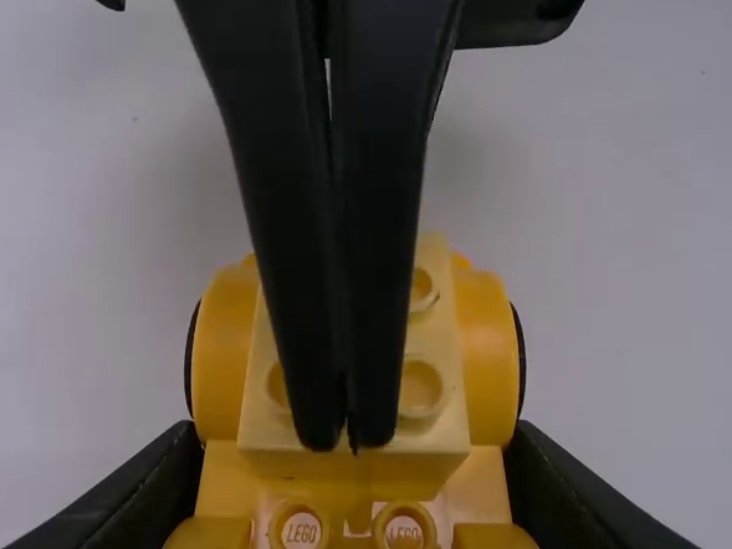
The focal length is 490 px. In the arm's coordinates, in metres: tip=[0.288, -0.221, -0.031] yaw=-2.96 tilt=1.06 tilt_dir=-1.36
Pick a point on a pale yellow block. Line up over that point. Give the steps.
Pale yellow block: at (434, 437)
Spot straight below the gripper: (347, 450)
Offset right in the picture ≈ 0.014 m
Offset up in the picture ≈ -0.006 m, ignoring height (the point only appears above the landing spot because of the viewpoint)
Picture right, in the arm's axes = (cos(yaw), sin(yaw)) = (cos(-2.96), sin(-2.96)) = (-0.984, -0.181)
Picture up, in the arm's axes = (-sin(yaw), cos(yaw)) = (0.181, -0.984)
Move = offset right × picture right + offset up × picture up = 0.014 × (-0.984, -0.181) + (-0.006) × (0.181, -0.984) = (-0.015, 0.003) m
Goal = tip + move = (0.288, -0.221) + (-0.015, 0.003) = (0.273, -0.218) m
Length of the move = √((-0.015)² + 0.003²) = 0.015 m
Already lined up (within 0.02 m)? 0.015 < 0.02, so yes
